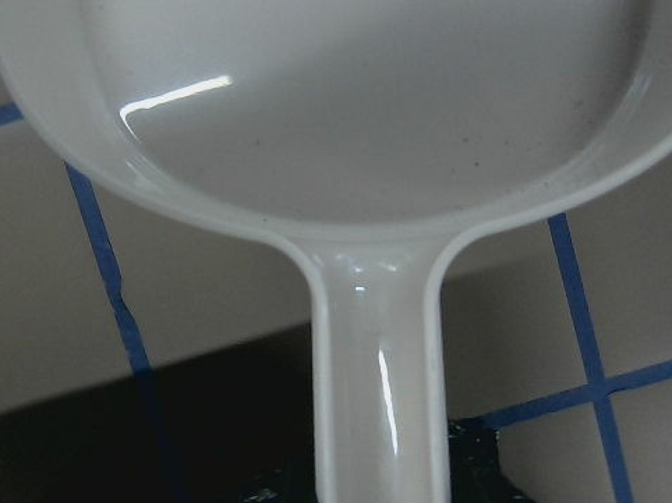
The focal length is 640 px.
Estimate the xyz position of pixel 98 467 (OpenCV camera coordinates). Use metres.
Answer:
(-0.130, 0.118, 0.350)

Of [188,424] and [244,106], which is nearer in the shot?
[244,106]

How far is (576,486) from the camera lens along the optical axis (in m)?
0.354

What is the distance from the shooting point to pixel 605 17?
0.685ft

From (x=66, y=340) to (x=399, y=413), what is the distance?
258 mm

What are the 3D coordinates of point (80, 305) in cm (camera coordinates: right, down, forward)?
(-13.7, 2.9, 34.4)

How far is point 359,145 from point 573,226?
18.4cm

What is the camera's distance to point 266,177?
0.208 metres

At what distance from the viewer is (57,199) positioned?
0.340 meters

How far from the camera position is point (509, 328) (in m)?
0.349

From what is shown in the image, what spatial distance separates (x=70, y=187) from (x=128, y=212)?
0.033 meters

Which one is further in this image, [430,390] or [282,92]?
[282,92]

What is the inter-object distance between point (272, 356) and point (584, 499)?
0.190 m

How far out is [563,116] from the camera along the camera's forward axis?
8.14 inches

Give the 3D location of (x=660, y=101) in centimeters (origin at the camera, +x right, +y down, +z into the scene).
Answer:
(9.8, -4.6, 19.6)

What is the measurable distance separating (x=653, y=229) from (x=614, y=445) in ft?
0.394

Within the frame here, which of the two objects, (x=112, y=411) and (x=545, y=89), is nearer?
(x=545, y=89)

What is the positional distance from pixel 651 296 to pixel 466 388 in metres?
0.112

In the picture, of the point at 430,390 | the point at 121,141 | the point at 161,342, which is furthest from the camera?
the point at 161,342

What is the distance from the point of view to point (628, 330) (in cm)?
35.0

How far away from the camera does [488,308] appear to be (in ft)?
1.142

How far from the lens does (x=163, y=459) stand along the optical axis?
351mm

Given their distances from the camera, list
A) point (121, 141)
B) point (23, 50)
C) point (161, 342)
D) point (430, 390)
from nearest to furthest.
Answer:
point (430, 390) < point (23, 50) < point (121, 141) < point (161, 342)
